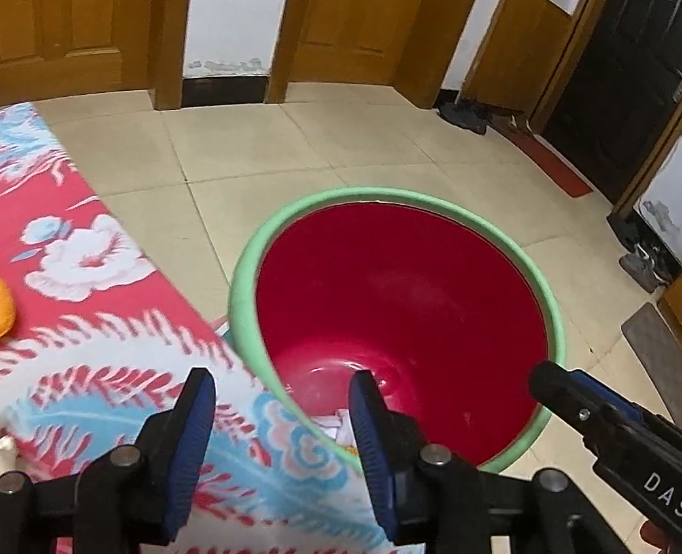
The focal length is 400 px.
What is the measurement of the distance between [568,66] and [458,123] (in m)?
1.050

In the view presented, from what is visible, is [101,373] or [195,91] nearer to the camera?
[101,373]

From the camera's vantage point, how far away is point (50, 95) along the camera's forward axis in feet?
3.856

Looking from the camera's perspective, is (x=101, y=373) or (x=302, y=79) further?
(x=302, y=79)

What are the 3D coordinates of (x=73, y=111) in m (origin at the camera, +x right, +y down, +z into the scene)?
(-0.975, -0.629, 1.164)

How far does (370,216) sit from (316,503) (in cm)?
24.7

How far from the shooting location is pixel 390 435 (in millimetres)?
89

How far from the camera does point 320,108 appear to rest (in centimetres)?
162.0

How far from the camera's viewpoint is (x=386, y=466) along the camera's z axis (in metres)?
0.079

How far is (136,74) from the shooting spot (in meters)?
1.320

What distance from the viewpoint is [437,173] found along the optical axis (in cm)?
154.4

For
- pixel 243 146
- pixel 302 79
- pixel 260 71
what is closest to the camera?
pixel 243 146

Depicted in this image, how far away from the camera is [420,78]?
1.915 meters

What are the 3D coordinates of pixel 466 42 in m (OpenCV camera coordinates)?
(0.690, -1.200, 1.764)

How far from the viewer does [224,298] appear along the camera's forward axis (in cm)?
86.9

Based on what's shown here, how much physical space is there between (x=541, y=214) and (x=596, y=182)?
102.2cm

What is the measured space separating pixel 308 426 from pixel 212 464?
0.046 metres

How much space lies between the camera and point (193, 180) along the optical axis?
109.7cm

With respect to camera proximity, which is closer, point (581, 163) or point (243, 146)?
point (243, 146)

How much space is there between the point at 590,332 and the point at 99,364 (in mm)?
1465

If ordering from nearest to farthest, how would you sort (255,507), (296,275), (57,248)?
(255,507) → (57,248) → (296,275)

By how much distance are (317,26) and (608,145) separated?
1.898 meters

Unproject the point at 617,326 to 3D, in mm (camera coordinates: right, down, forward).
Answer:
(1095, 189, 1298)
